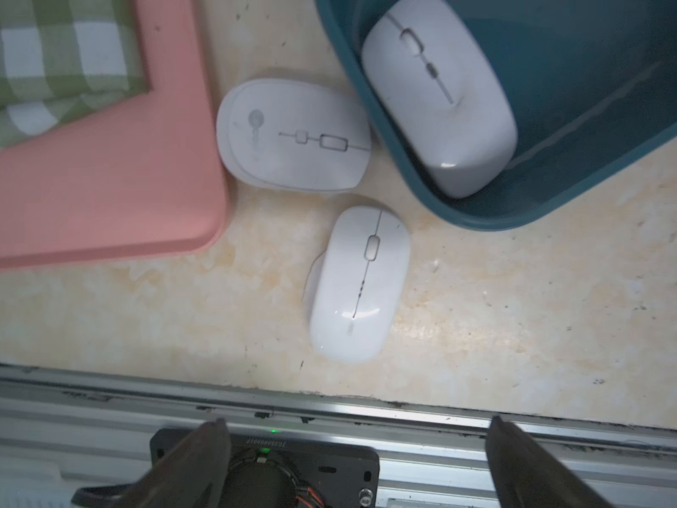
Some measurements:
### How far are you from the pink tray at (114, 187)? Measure from the fingertips. (Unit: mm)
219 mm

### Tell me whether the hand should shift up or down, as the wrist camera sees it, to point at the green checked cloth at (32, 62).
Up

### From the jaws, how far left or right is the white mouse at (292, 129) (mm)?
Left: 31 mm

### Quick one: fingertip distance to the blue storage box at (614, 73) (mm)?
245 mm

### Along the approach axis only, how far from the fingertips to the white mouse at (292, 129) (mm)?
118 mm

